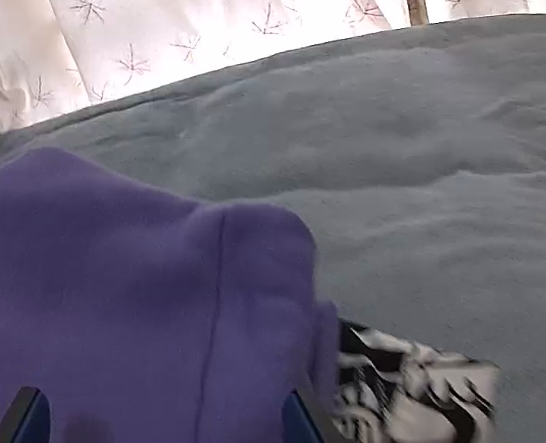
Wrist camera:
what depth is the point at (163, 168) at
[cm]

61.0 centimetres

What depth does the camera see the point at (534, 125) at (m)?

0.495 metres

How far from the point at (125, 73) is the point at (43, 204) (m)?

0.770 metres

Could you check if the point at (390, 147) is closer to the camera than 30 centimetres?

No

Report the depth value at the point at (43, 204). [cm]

16.9 centimetres

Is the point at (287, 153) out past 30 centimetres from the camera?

Yes

